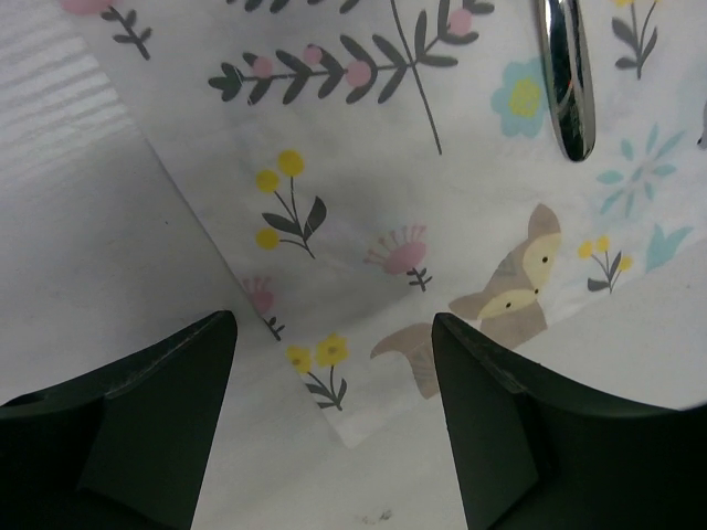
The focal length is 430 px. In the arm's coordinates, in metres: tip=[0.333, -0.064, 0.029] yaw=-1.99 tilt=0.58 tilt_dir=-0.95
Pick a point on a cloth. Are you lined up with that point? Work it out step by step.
Cloth: pixel (361, 151)
Going straight down, the gripper lands at: (326, 310)
Gap right in the image ≈ 0.011 m
Gap up in the image ≈ 0.055 m
Image right, in the arm's axes = (cos(yaw), sin(yaw)) = (cos(-1.99), sin(-1.99)) = (-0.407, -0.913)
Image up, in the arm's axes = (-sin(yaw), cos(yaw)) = (0.913, -0.407)
Move = gap right · image right + gap up · image up = 0.011 · (-0.407, -0.913) + 0.055 · (0.913, -0.407) = (0.046, -0.032) m
New position = tip + move = (0.333, -0.064) + (0.046, -0.032) = (0.379, -0.096) m
Distance to move = √(0.046² + (-0.032)²) = 0.056 m
Lined up (within 0.02 m)? 0.056 ≥ 0.02, so no
